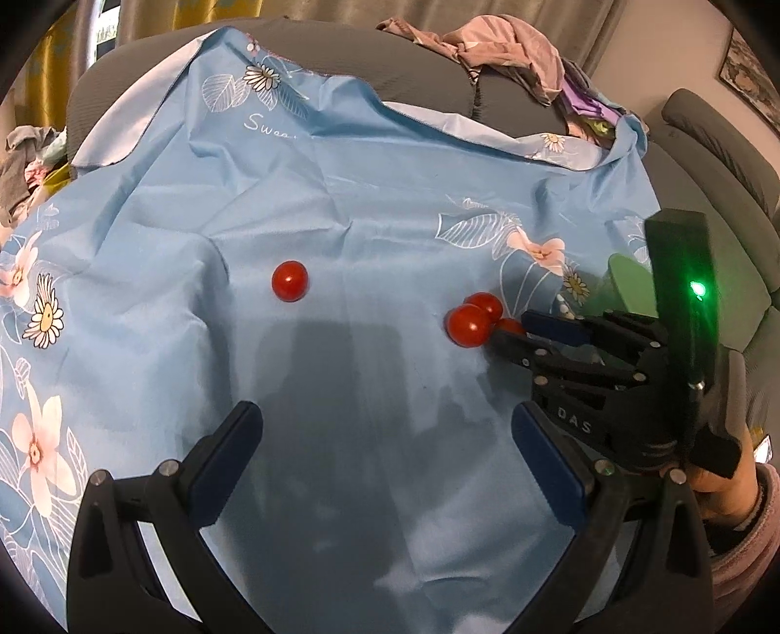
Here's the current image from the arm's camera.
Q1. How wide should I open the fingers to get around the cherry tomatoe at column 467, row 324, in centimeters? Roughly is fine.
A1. 3

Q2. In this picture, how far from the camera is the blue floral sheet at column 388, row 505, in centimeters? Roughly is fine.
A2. 14

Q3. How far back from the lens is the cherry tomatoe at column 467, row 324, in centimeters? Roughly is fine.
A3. 21

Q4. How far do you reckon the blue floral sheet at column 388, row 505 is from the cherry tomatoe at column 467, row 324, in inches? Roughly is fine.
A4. 5

